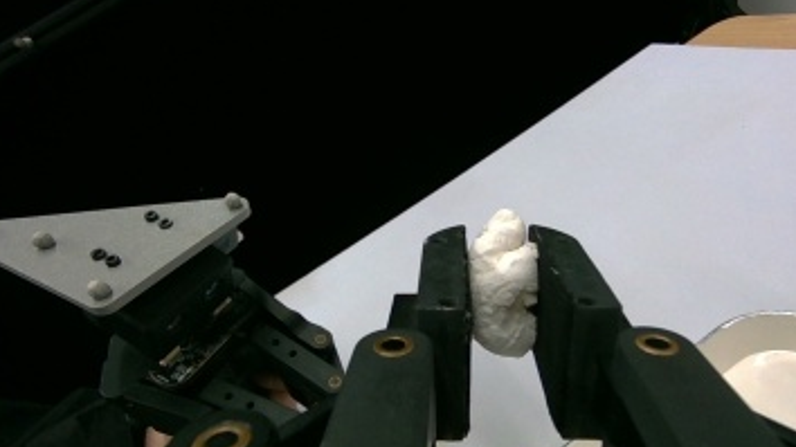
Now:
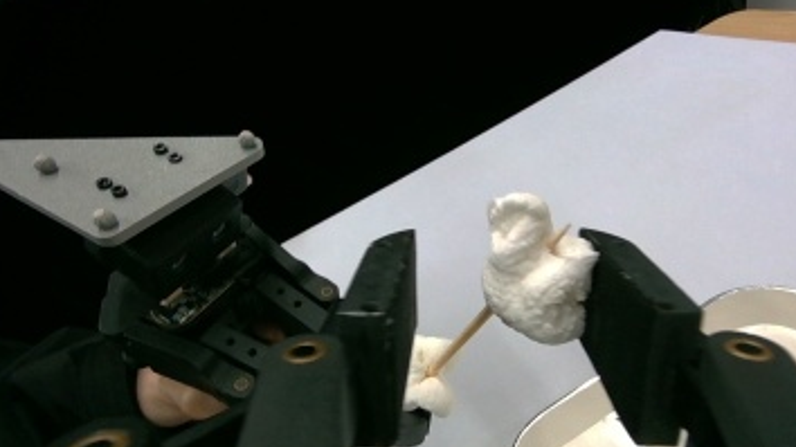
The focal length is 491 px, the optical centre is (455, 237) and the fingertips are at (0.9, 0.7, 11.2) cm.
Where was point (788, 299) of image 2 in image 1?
[795, 324]
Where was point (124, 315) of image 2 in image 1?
[125, 378]
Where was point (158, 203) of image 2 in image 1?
[150, 269]
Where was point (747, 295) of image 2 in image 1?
[754, 321]
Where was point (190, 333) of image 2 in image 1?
[188, 391]
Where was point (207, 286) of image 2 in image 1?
[204, 343]
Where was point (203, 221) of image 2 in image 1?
[196, 281]
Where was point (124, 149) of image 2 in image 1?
[117, 219]
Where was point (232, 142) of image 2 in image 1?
[219, 204]
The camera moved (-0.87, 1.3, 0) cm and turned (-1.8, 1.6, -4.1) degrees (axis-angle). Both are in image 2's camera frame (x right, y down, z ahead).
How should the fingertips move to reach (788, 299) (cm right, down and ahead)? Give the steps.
Match in image 1: (795, 324)
Lens distortion: small
Corrected for the turn = (795, 324) rotated by (1.8, -1.6, 4.1) degrees = (767, 330)
Shift in y = 330 − 299 = 31 px
Pixels from centre = 330 − 237 = 93 px
Depth = (focal length × move down − pixels from centre × move ahead) ÷ shift = (491 × 1.3 − 93 × 0) ÷ 31 = (638.3 − 0) ÷ 31 = 638.3 ÷ 31 = 20.6 cm
Right of the camera ≈ 14.1 cm
Down from the camera ≈ 2.7 cm
Offset = (right, down, depth) − fingertips = (14.1, 2.7, 20.6) − (0.9, 0.7, 11.2) = (13.2, 2.0, 9.4) cm
Between the fingers? no
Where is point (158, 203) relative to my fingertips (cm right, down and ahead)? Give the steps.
Match in image 1: (150, 269)
Lens distortion: small
Corrected for the turn = (150, 269) rotated by (1.8, -1.6, 4.1) degrees = (130, 231)
Shift in x = 130 − 158 = -28 px
Pixels from centre = 130 − 455 = -325 px
Depth = (focal length × move right − pixels from centre × move ahead) ÷ shift = (491 × (-0.87) − (-325) × 0) ÷ (-28) = (-427.17 − 0) ÷ (-28) = -427.17 ÷ (-28) = 15.3 cm
Right of the camera = (x − centre x) × depth ÷ focal length = (158 − 455) × 15.3 ÷ 491 = -9.3 cm
Down from the camera = (y − centre y) × depth ÷ focal length = (203 − 237) × 15.3 ÷ 491 = -1.1 cm
Offset = (right, down, depth) − fingertips = (-9.3, -1.1, 15.3) − (0.9, 0.7, 11.2) = (-10.2, -1.8, 4.1) cm
Between the fingers? no
